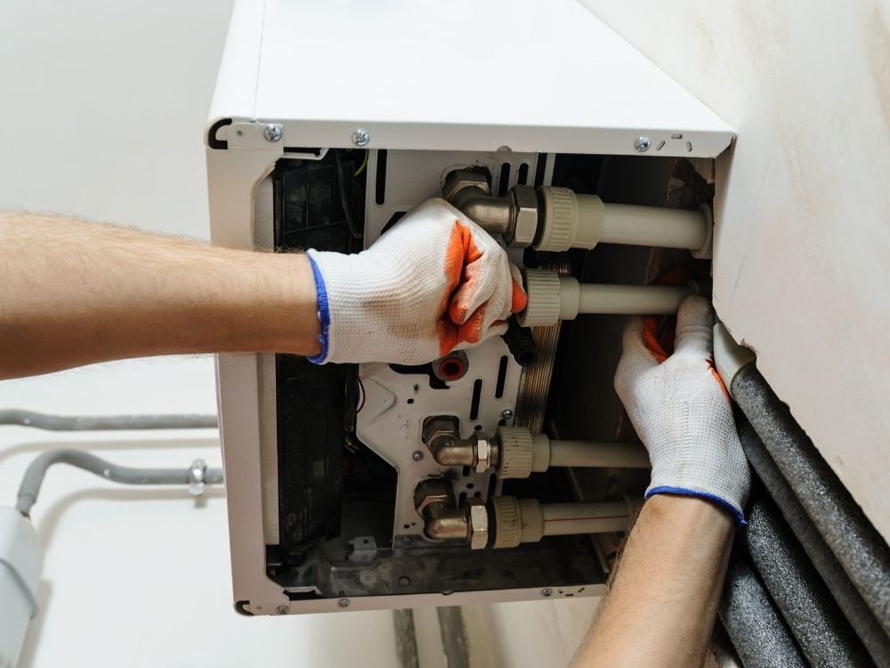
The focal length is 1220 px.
- Distance of the white plastic pipe seen at <594, 297> from camera < 2000 mm?
= Yep
- Estimate the camera's range to the orange palm glove seen at <416, 291>. Report lengths in mm.
= 914
- how far between the orange palm glove seen at <416, 291> and the blue glove cuff seen at <321, 311>
Report lengths in mm.
= 72
- Which is at less depth: the white metal plate seen at <420, 403> or the blue glove cuff seen at <321, 311>?
= blue glove cuff
